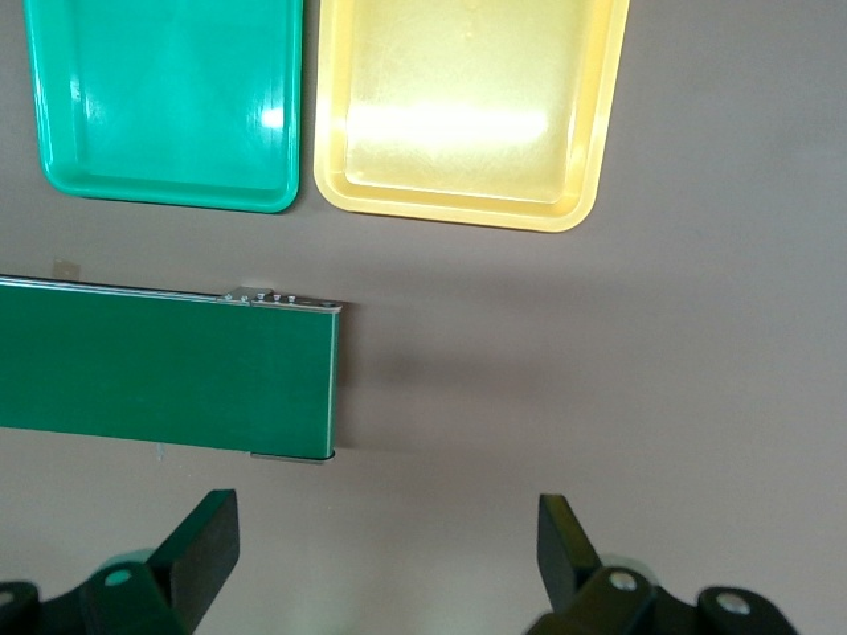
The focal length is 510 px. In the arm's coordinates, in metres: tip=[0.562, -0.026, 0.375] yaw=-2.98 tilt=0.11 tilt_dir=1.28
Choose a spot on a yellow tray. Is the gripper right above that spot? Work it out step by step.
Yellow tray: at (463, 109)
Going straight down, the gripper lands at: (430, 298)
Gap right in the picture ≈ 0.034 m
Gap up in the picture ≈ 0.184 m
Picture right, in the arm's axes = (cos(yaw), sin(yaw)) = (cos(-2.98), sin(-2.98)) = (-0.987, -0.161)
Picture up, in the arm's axes = (-sin(yaw), cos(yaw)) = (0.161, -0.987)
Move = gap right * picture right + gap up * picture up = 0.034 * (-0.987, -0.161) + 0.184 * (0.161, -0.987) = (-0.004, -0.187) m
Target = tip + move = (0.562, -0.026) + (-0.004, -0.187) = (0.558, -0.213) m
Length of the move = sqrt((-0.004)^2 + (-0.187)^2) = 0.187 m
Lined up (within 0.02 m)? 0.187 >= 0.02, so no
